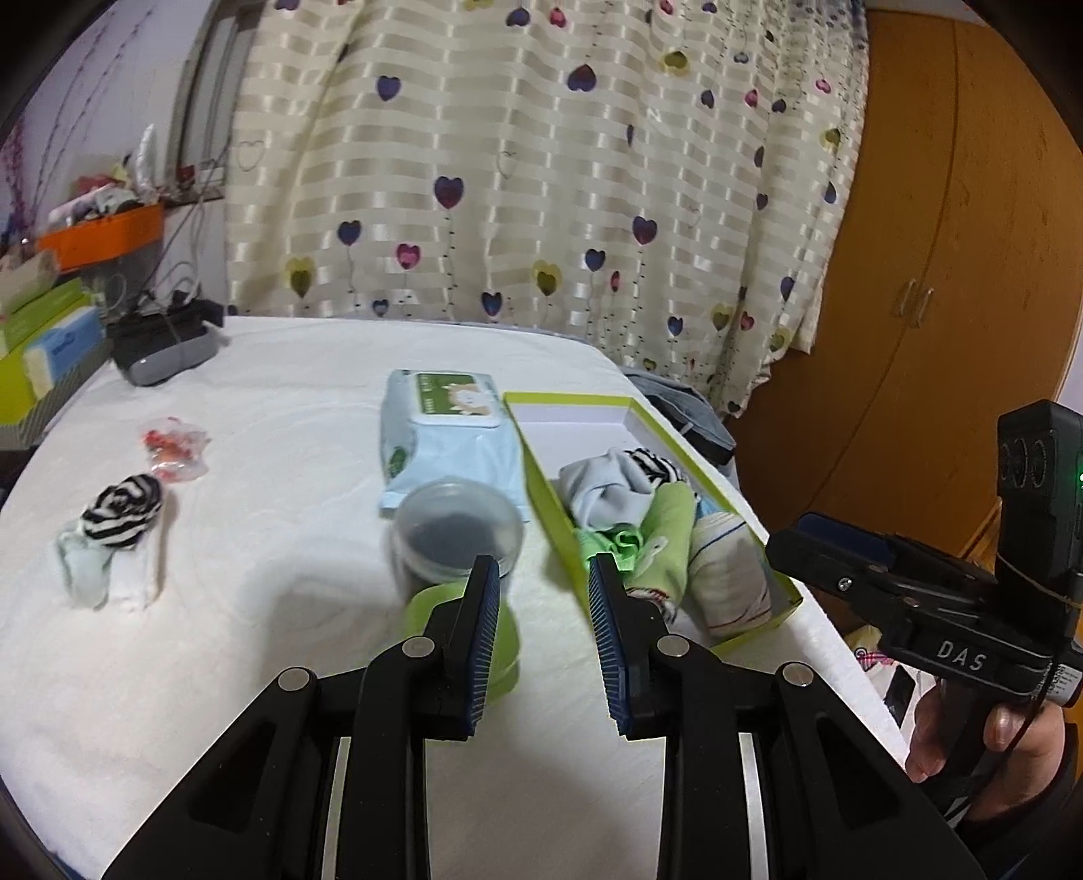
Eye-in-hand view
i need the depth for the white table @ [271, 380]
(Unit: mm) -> 381 millimetres from the camera.
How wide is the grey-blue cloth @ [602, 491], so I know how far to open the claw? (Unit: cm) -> Probably around 5.4 centimetres.
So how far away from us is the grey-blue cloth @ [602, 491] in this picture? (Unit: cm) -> Roughly 26.1 centimetres from the viewpoint.
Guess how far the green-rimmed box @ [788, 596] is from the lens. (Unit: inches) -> Depth: 10.3 inches.
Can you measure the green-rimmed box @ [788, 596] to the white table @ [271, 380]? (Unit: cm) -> Looks like 52.8 centimetres.
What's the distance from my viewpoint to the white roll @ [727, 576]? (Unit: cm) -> The depth is 23.5 centimetres.
